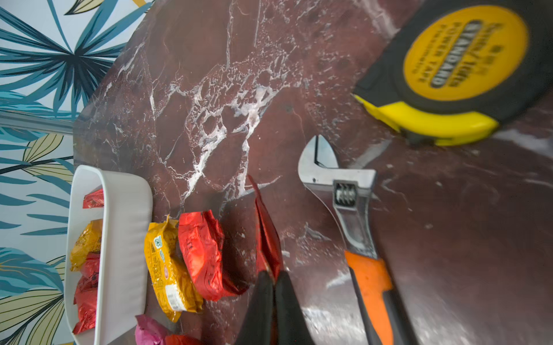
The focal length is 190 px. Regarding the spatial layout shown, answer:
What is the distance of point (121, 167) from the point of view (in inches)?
14.97

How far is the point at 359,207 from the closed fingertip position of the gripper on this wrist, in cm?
7.7

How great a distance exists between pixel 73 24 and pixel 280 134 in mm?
482

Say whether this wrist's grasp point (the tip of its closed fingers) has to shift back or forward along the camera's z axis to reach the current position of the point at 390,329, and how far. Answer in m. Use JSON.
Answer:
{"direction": "forward", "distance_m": 0.024}

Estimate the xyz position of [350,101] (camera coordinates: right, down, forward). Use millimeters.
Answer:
(61, -50, 151)

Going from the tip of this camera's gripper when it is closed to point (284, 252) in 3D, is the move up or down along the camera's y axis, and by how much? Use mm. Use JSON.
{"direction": "down", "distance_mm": 19}

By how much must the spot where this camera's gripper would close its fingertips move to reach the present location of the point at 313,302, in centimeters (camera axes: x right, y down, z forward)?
(3.4, 5.2, 6.5)

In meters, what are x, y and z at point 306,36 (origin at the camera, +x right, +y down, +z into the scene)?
(0.032, -0.111, 0.173)

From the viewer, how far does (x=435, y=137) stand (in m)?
0.100

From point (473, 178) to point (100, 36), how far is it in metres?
0.606

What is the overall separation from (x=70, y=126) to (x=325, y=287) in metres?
0.858

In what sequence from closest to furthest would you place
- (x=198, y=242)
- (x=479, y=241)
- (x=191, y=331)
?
(x=479, y=241)
(x=198, y=242)
(x=191, y=331)

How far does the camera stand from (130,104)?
0.371 metres

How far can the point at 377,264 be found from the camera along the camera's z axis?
0.417 ft

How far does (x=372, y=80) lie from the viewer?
11.5 centimetres

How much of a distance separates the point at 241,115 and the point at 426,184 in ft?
0.559

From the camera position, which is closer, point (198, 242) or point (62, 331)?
point (198, 242)

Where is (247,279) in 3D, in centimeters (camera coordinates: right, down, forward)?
(-2.4, 10.5, 19.9)

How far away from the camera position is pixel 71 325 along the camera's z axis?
311mm

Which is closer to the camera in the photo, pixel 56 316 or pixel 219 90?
pixel 219 90

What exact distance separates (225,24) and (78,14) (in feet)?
1.111

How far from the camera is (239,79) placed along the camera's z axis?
0.216 meters

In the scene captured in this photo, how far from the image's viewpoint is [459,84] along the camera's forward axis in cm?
9.0

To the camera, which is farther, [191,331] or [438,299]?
[191,331]

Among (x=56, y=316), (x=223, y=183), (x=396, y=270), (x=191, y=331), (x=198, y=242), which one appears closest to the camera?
(x=396, y=270)

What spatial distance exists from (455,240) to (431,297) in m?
0.036

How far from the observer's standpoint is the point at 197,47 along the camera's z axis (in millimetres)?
260
